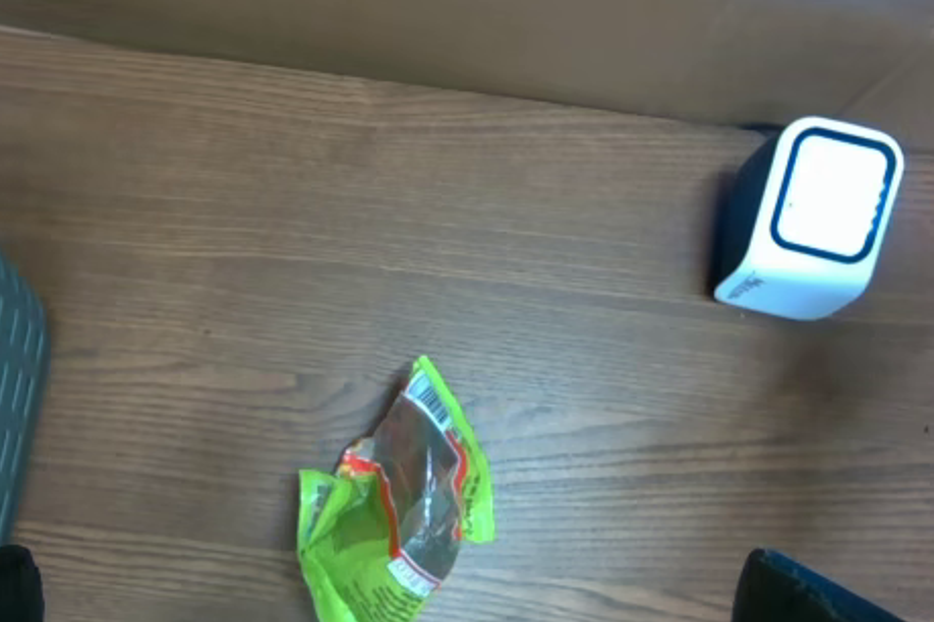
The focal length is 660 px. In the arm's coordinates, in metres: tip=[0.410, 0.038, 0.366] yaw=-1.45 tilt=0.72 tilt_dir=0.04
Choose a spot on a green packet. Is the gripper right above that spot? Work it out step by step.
Green packet: pixel (391, 511)
Spot straight below the gripper: (337, 542)
Gap right in the image ~ 0.033 m
Gap up in the image ~ 0.019 m
Image right, in the arm's axes = (cos(yaw), sin(yaw)) = (cos(-1.45), sin(-1.45)) = (0.121, -0.993)
Image up, in the arm's axes = (-sin(yaw), cos(yaw)) = (0.993, 0.121)
Move = gap right * image right + gap up * image up = 0.033 * (0.121, -0.993) + 0.019 * (0.993, 0.121) = (0.023, -0.030) m
Target = tip + move = (0.410, 0.038) + (0.023, -0.030) = (0.433, 0.008) m
Distance to move = sqrt(0.023**2 + (-0.030)**2) = 0.038 m
Lined up (within 0.02 m)? 0.038 >= 0.02, so no
